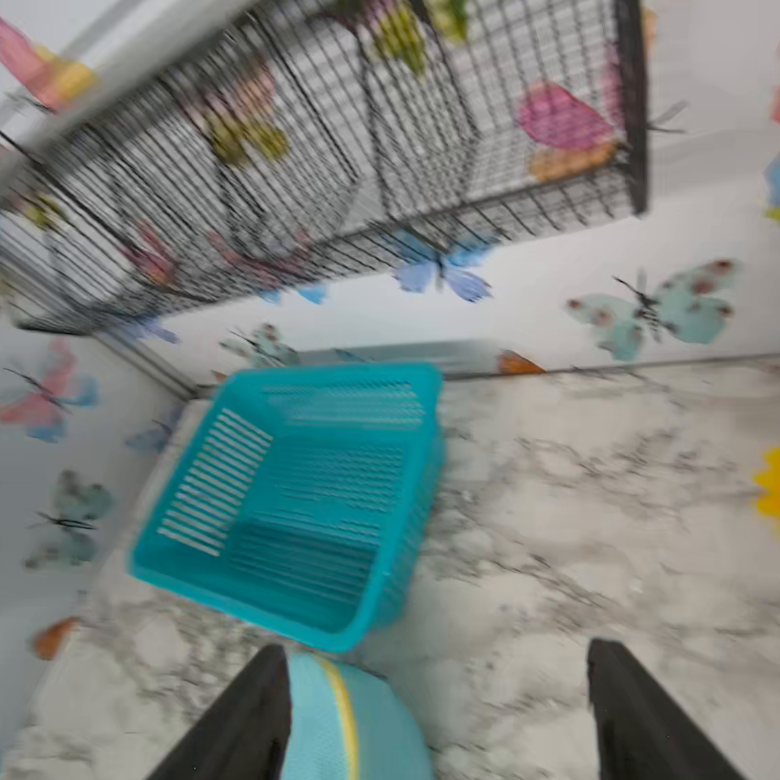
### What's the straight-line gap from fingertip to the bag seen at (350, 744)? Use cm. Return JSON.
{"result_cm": 25.9}

